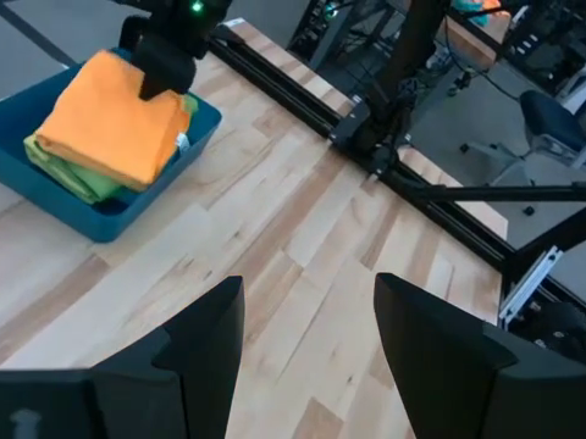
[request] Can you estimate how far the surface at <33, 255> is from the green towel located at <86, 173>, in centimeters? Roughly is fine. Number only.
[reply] 10
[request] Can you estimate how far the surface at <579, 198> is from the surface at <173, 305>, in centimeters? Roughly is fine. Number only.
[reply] 63
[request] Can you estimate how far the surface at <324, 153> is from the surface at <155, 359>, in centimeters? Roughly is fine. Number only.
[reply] 70
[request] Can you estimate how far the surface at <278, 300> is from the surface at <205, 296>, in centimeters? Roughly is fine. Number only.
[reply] 42
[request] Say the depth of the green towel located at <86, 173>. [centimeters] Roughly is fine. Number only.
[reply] 42
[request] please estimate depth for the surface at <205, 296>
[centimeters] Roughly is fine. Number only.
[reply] 9
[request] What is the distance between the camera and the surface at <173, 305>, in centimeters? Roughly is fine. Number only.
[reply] 44
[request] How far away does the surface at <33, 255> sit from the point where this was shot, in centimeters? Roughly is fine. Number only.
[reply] 40
